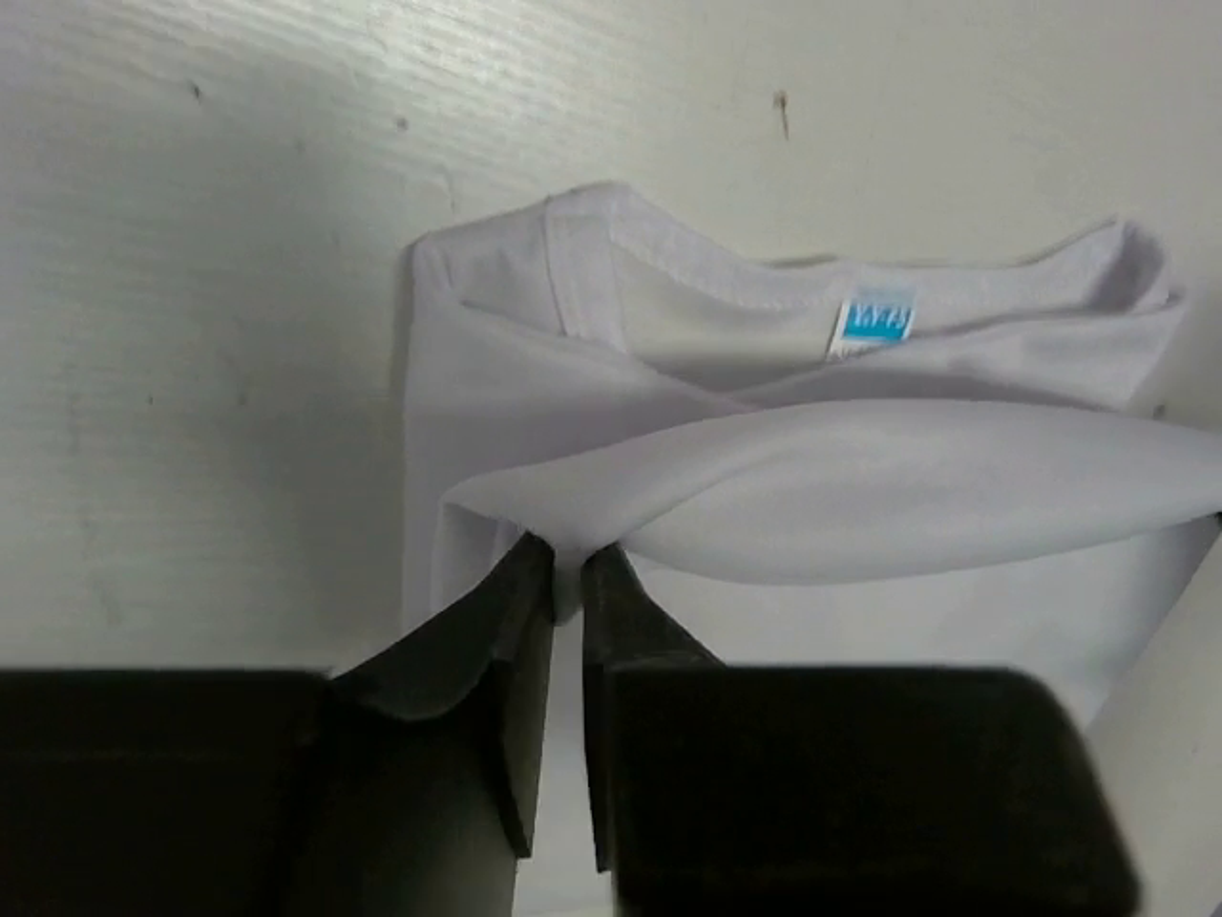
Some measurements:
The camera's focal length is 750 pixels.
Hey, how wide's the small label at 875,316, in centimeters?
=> 1.6 cm
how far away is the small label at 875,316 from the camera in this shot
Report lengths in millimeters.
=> 207 mm
